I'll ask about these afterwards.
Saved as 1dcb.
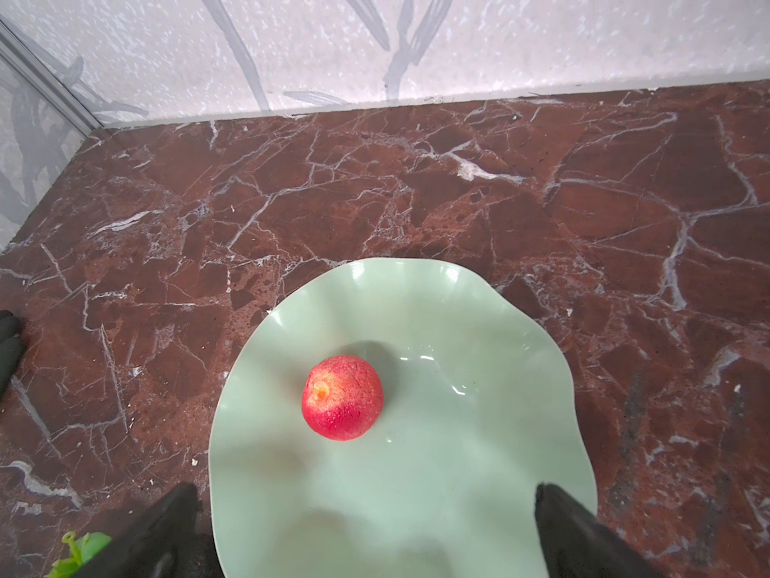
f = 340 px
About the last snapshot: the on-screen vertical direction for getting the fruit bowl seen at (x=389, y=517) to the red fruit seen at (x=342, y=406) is up
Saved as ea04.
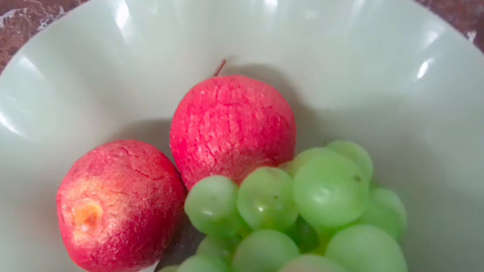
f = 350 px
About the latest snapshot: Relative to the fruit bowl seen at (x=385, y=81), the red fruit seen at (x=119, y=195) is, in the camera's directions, 104 millimeters to the left, 42 millimeters down and 3 millimeters forward.
